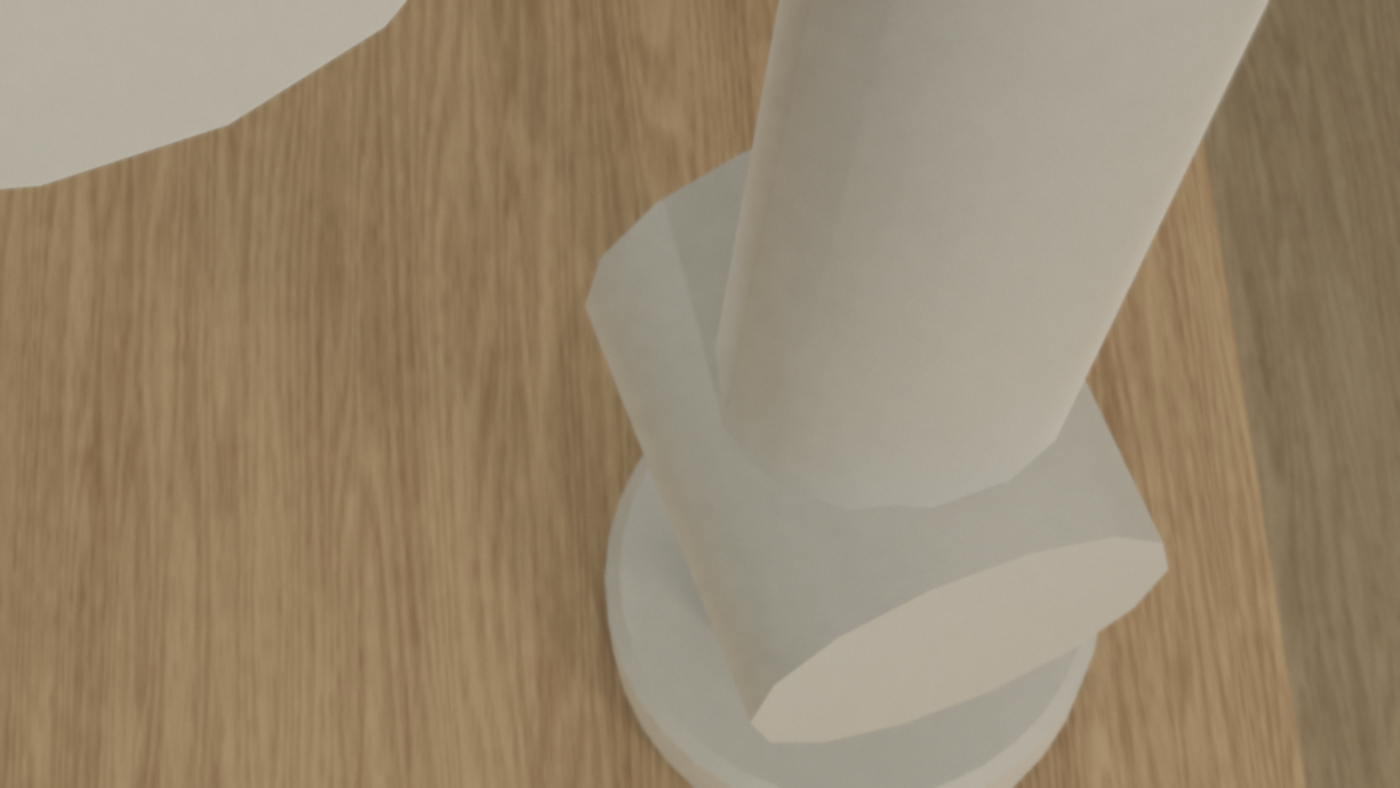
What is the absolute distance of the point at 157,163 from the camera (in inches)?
30.32

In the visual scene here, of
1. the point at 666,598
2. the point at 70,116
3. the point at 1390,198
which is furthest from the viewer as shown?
the point at 1390,198

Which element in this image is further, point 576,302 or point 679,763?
point 576,302

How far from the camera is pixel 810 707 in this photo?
1.885ft

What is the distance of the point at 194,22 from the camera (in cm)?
27.8

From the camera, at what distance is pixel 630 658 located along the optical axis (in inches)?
26.49

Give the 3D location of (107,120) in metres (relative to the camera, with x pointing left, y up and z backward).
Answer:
(0.066, 0.030, -0.288)

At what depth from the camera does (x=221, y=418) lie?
73.7cm

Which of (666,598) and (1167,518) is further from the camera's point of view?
(1167,518)

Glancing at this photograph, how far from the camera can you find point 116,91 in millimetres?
284

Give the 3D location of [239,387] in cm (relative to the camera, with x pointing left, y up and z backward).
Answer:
(13.1, 0.2, -74.1)

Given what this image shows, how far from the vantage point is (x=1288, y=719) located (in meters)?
0.698

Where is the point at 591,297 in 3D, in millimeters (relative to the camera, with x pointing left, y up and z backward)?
(25, 22, -602)

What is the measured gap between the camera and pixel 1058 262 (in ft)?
1.454

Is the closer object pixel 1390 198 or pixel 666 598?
pixel 666 598

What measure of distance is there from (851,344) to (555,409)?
0.266 m

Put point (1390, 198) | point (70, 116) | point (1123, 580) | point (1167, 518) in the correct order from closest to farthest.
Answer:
point (70, 116), point (1123, 580), point (1167, 518), point (1390, 198)

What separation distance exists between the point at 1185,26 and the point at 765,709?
0.742 ft

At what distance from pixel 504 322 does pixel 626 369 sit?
16.3cm

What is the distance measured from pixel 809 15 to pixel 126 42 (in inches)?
6.31

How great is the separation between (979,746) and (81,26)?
43.1cm

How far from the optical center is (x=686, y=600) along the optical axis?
677 mm
